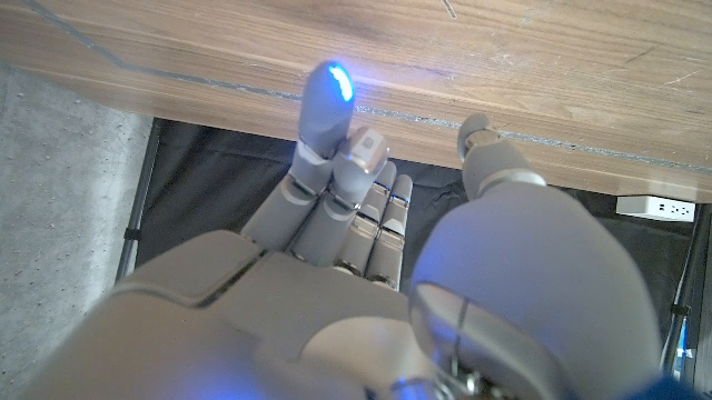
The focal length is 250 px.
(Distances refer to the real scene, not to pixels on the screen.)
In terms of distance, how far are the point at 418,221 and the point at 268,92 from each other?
0.47 m

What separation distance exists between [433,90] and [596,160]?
37.2 centimetres

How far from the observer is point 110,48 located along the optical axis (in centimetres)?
29.1

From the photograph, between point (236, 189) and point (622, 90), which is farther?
point (236, 189)

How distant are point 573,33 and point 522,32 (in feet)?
0.11

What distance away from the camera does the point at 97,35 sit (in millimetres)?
267

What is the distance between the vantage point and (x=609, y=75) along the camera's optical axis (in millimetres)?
216

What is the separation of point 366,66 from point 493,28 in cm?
11.7

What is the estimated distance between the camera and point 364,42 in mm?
219

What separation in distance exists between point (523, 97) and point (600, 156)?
267 mm

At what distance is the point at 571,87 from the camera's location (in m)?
0.24

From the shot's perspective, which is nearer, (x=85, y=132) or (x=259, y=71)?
(x=259, y=71)

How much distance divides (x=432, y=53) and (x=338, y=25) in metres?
0.09

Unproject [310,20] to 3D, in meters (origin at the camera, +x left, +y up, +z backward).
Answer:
(0.041, 0.143, -0.202)

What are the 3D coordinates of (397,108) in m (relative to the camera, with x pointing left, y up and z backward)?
(-0.051, 0.129, -0.342)

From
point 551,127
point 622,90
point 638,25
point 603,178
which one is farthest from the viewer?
point 603,178

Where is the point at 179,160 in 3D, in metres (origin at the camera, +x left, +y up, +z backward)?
(0.448, 0.110, -0.611)

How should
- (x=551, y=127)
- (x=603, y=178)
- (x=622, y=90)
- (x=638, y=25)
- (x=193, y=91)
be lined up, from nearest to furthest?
1. (x=638, y=25)
2. (x=622, y=90)
3. (x=551, y=127)
4. (x=193, y=91)
5. (x=603, y=178)

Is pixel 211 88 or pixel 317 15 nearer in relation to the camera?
pixel 317 15

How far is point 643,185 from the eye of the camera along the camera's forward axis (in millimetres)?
549

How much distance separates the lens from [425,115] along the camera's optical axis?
0.35 m

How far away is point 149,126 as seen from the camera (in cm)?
60.7

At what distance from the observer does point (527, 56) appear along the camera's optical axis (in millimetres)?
207
